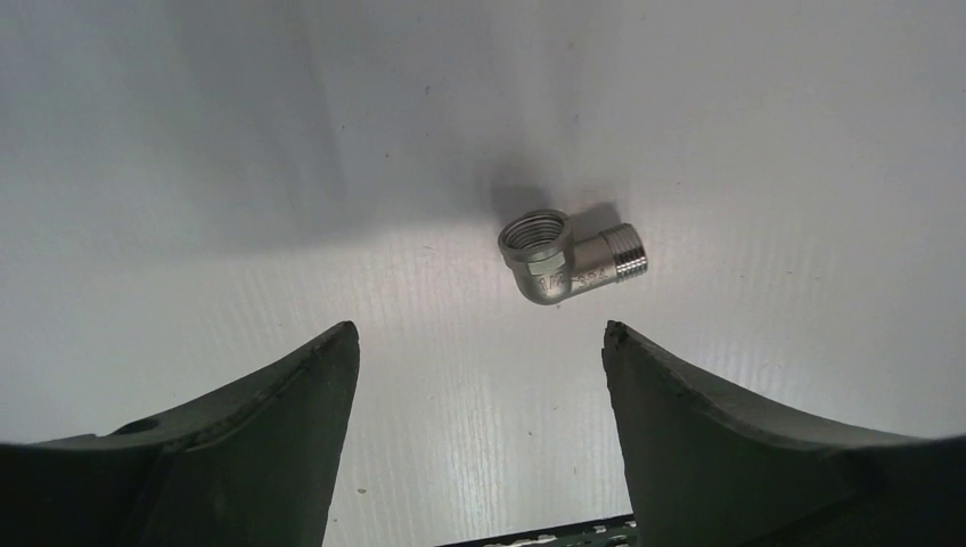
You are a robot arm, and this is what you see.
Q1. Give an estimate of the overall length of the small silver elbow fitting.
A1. about 0.046 meters

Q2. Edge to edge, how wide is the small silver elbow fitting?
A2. about 0.030 meters

